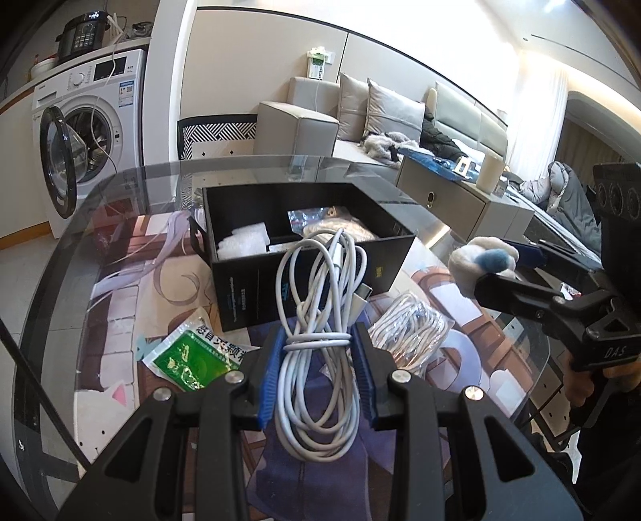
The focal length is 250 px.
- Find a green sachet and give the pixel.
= (192, 357)
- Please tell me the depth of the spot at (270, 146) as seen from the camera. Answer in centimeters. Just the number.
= 116.8
